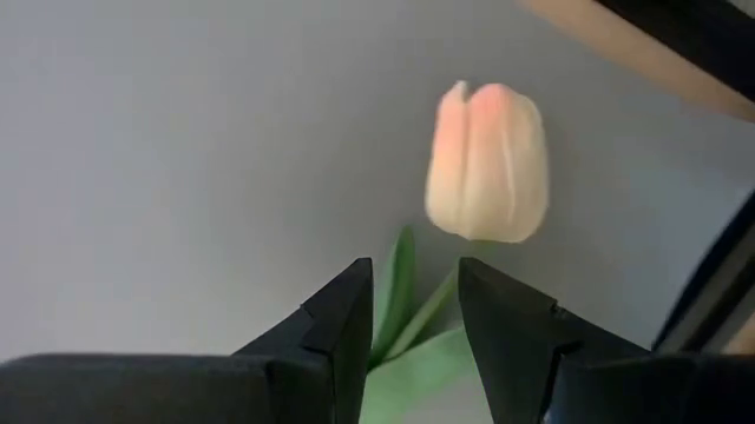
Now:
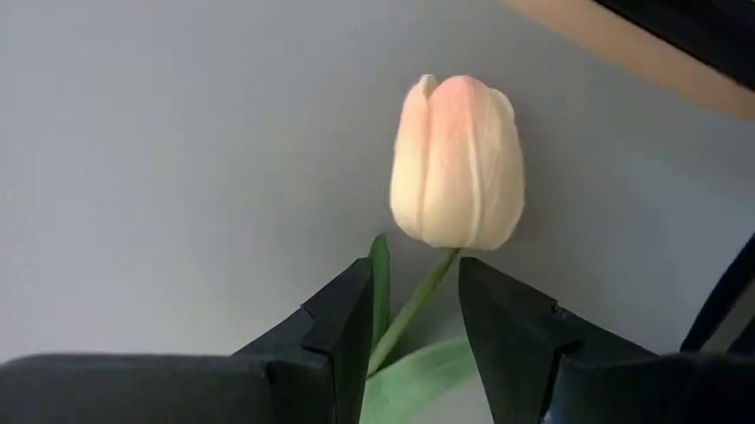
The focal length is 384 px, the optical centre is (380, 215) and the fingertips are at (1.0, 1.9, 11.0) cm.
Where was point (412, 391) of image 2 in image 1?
[431, 374]
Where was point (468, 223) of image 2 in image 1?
[502, 218]
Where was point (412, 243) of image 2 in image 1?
[446, 237]
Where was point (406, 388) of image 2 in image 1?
[430, 368]
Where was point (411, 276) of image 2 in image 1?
[440, 267]
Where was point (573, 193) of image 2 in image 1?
[585, 189]
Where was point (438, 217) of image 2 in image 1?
[474, 213]
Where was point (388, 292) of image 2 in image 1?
[412, 284]
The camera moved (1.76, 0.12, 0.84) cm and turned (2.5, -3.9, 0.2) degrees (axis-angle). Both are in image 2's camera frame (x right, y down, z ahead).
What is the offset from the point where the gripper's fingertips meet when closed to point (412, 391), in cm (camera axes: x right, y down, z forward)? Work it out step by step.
Same point in image 1: (431, 374)
Lens distortion: small
With the camera's turn undone = (431, 374) rotated by (-2.5, 3.9, -0.2) degrees = (460, 396)
Parallax in x = 460 - 412 = 48 px
Pixels from centre = 460 - 380 = 80 px
Depth = (focal length * move right - pixels from centre * move ahead) / parallax = (384 * 1.76 - 80 * 0.84) / 48 = (675.84 - 67.2) / 48 = 608.64 / 48 = 12.7 cm
Right of the camera = (x - centre x) * depth / focal length = (412 - 380) * 12.7 / 384 = 1.1 cm
Down from the camera = (y - centre y) * depth / focal length = (391 - 215) * 12.7 / 384 = 5.8 cm
From the fingertips = (right, down, depth) - fingertips = (1.1, 5.8, 12.7) - (1.0, 1.9, 11.0) = (0.1, 3.9, 1.7) cm
If I closed now, would that point be between the fingertips? no
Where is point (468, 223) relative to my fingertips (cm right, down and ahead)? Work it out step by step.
Same point in image 1: (502, 218)
Lens distortion: small
With the camera's turn undone = (502, 218) rotated by (-2.5, 3.9, -0.2) degrees = (532, 235)
Parallax in x = 532 - 468 = 64 px
Pixels from centre = 532 - 380 = 152 px
Depth = (focal length * move right - pixels from centre * move ahead) / parallax = (384 * 1.76 - 152 * 0.84) / 64 = (675.84 - 127.68) / 64 = 548.16 / 64 = 8.6 cm
Right of the camera = (x - centre x) * depth / focal length = (468 - 380) * 8.6 / 384 = 2.0 cm
Down from the camera = (y - centre y) * depth / focal length = (223 - 215) * 8.6 / 384 = 0.2 cm
From the fingertips = (right, down, depth) - fingertips = (2.0, 0.2, 8.6) - (1.0, 1.9, 11.0) = (1.0, -1.7, -2.4) cm
If I closed now, would that point be between the fingertips? no
